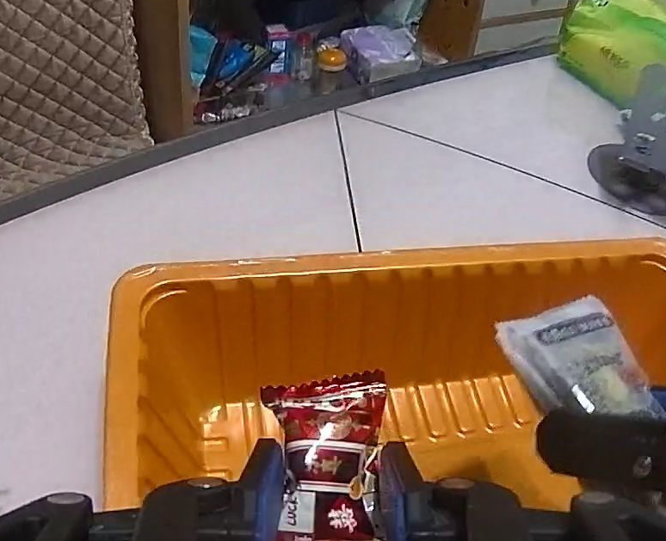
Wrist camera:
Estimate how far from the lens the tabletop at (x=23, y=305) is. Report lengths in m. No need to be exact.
~0.32 m

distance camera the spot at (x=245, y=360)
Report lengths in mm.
~282 mm

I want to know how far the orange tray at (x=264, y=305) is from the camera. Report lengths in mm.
~269 mm

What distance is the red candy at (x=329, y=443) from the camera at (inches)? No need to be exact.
~6 in

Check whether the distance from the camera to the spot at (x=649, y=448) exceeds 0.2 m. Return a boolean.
false

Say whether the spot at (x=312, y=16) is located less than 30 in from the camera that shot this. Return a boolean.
false

